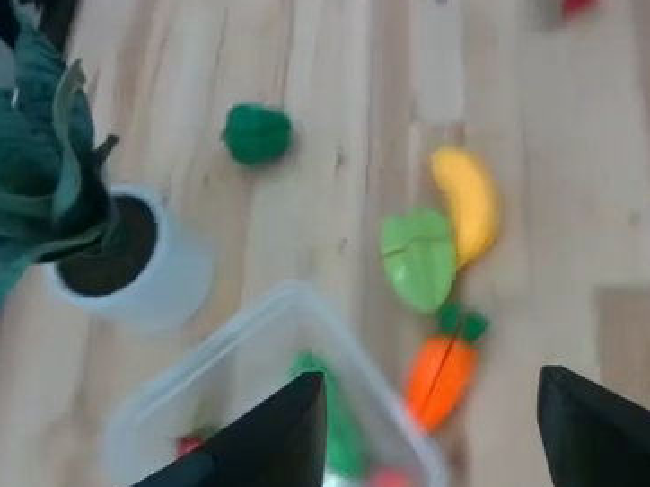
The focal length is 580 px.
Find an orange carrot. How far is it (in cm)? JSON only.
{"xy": [439, 374], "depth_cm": 37.1}
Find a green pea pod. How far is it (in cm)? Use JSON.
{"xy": [343, 433], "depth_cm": 37.4}
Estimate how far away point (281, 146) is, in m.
0.478
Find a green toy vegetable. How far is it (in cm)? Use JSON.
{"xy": [419, 257], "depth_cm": 40.1}
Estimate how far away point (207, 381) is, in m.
0.428
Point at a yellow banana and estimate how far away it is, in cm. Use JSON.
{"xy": [464, 180], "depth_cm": 42.0}
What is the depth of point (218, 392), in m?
0.433
